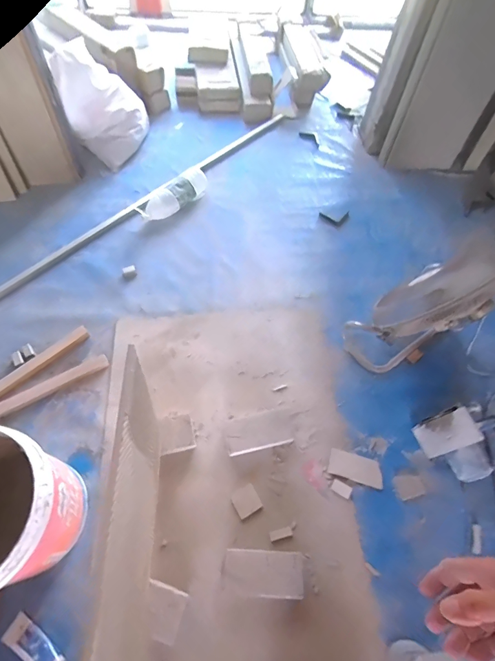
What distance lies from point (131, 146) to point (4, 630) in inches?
64.73

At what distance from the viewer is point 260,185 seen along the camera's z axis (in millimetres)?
1547

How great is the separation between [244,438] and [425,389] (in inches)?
23.49

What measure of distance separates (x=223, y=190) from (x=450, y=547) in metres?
1.396

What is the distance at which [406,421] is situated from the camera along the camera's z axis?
1.110 m

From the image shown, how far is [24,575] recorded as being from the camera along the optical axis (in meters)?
0.774

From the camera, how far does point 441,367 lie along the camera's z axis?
1163 mm

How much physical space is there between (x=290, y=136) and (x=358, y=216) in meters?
0.567

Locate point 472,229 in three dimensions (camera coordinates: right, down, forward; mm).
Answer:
(897, -401, 1442)

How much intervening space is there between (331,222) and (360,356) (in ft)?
1.861

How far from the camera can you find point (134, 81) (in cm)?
157.8

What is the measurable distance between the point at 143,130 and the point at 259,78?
551mm

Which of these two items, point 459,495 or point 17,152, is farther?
point 17,152

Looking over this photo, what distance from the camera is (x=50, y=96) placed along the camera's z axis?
1.262 metres

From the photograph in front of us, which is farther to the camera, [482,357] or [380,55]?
[380,55]

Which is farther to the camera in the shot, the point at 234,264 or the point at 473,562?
the point at 234,264

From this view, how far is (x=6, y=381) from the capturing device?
110.0cm

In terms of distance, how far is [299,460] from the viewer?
3.381 ft

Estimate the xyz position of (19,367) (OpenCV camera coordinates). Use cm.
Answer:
(-70.9, 11.5, 112.0)

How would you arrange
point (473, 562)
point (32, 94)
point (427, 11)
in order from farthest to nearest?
point (32, 94) → point (427, 11) → point (473, 562)

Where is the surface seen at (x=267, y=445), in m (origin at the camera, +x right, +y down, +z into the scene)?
(0.058, 0.331, 1.035)

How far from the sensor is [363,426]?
1094 millimetres

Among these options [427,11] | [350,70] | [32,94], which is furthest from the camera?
[350,70]
